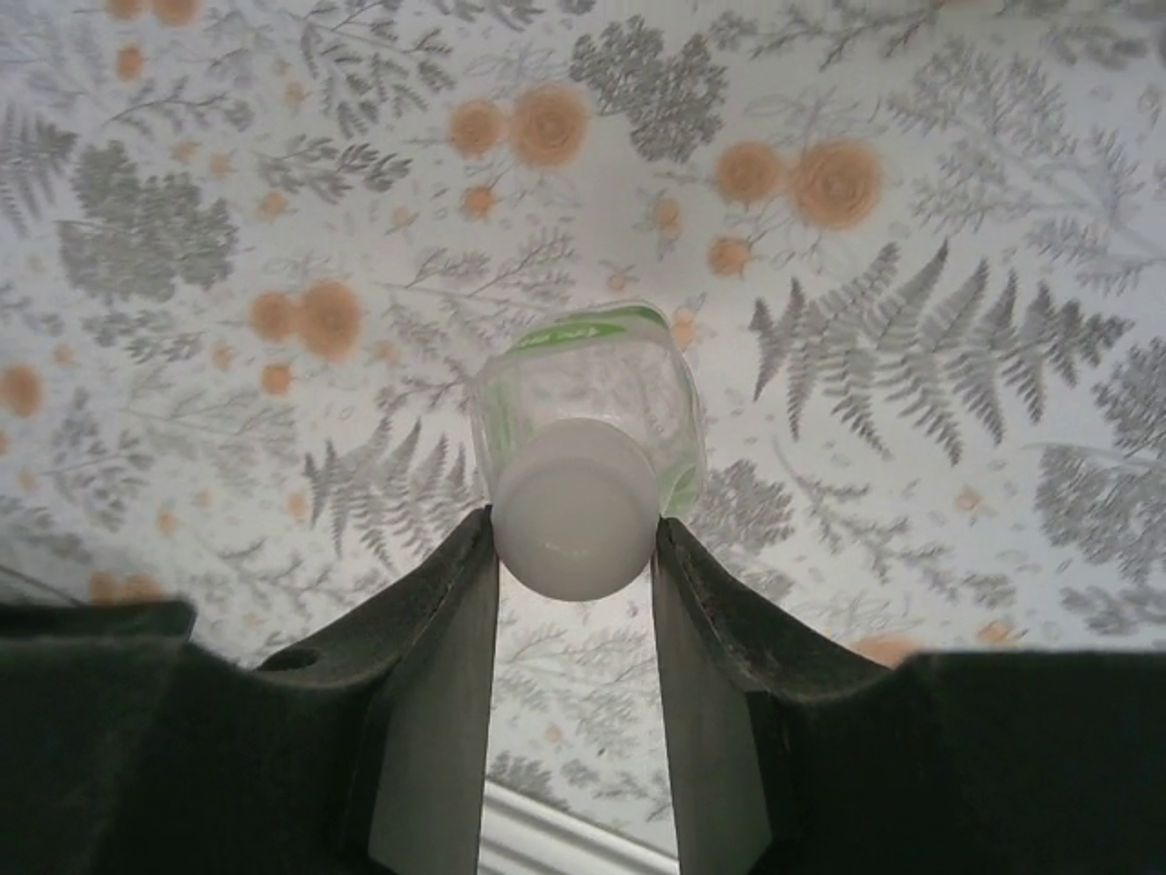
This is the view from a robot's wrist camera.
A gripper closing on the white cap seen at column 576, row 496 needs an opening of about 3.1 centimeters.
